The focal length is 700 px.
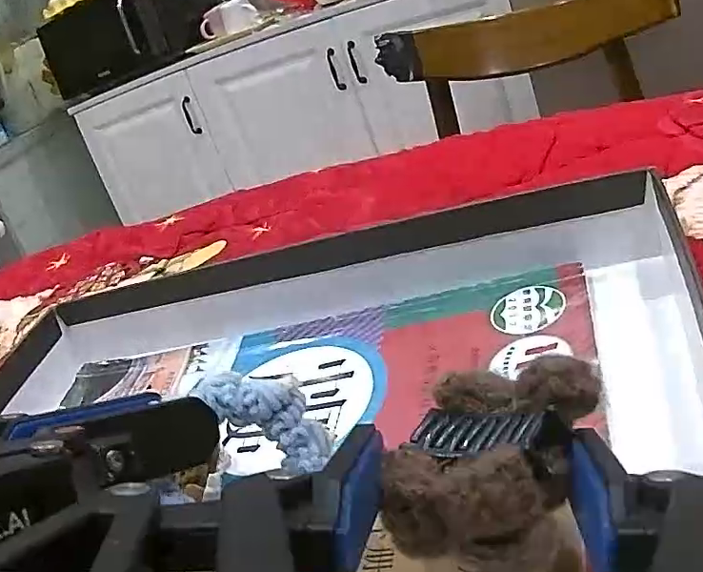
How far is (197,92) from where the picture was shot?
1.86 m

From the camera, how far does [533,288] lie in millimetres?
277

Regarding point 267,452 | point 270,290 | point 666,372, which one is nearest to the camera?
point 666,372

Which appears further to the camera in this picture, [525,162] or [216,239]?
[216,239]

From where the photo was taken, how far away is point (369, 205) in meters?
0.45

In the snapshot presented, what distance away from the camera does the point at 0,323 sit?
52.9 centimetres

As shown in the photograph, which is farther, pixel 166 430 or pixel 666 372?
pixel 666 372

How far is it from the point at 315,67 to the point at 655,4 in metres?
1.04

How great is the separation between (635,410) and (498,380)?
0.255 ft

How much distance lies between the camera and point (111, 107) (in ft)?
6.43

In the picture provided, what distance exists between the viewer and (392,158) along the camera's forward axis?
50.4 centimetres

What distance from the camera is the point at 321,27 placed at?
1.69 metres

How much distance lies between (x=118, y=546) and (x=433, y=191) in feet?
1.21

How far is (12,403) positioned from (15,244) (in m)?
1.82

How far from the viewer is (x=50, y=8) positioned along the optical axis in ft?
6.28

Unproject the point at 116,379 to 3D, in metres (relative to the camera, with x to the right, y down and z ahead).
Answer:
(-0.120, 0.047, 0.346)

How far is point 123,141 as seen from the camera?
201.3 centimetres

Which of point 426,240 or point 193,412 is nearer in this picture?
point 193,412

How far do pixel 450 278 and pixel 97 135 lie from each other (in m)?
1.97

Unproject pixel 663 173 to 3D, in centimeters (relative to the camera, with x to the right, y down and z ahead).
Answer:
(16.1, -5.9, 34.1)

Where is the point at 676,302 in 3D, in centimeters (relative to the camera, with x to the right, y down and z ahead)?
(11.2, 0.6, 22.8)

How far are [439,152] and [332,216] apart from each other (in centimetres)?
9.2

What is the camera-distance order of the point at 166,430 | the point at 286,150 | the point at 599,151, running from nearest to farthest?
the point at 166,430, the point at 599,151, the point at 286,150
